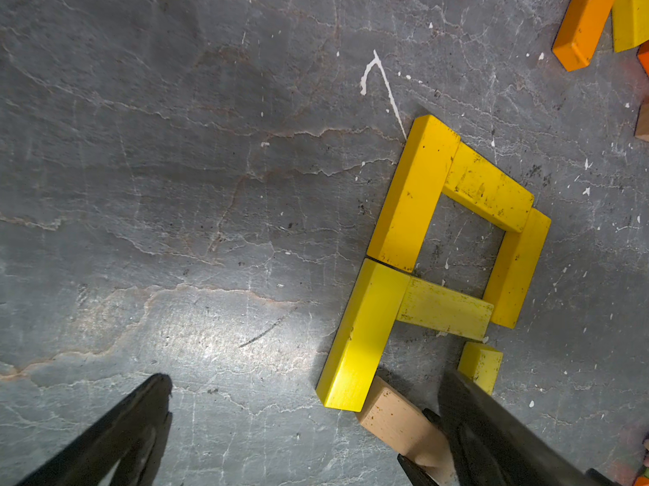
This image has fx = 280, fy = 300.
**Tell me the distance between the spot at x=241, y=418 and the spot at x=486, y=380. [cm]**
19.5

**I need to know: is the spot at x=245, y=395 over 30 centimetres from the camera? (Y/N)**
N

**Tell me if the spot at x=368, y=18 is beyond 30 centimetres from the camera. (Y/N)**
N

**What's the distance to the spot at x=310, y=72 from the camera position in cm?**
15.5

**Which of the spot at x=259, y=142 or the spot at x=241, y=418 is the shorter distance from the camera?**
spot at x=259, y=142

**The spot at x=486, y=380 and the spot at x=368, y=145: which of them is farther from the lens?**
spot at x=486, y=380

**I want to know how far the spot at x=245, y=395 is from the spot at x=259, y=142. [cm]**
14.0

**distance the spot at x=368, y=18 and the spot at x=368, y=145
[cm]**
6.7

